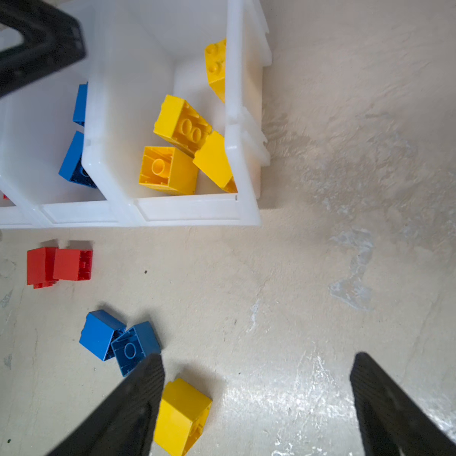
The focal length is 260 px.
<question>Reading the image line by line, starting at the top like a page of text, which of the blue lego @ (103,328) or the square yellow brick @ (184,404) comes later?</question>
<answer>the square yellow brick</answer>
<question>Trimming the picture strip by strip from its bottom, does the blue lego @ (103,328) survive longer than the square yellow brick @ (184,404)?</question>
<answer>yes</answer>
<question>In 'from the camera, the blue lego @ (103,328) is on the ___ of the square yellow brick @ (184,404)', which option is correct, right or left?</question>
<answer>left</answer>
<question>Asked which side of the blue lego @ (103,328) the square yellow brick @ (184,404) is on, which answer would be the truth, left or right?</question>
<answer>right</answer>
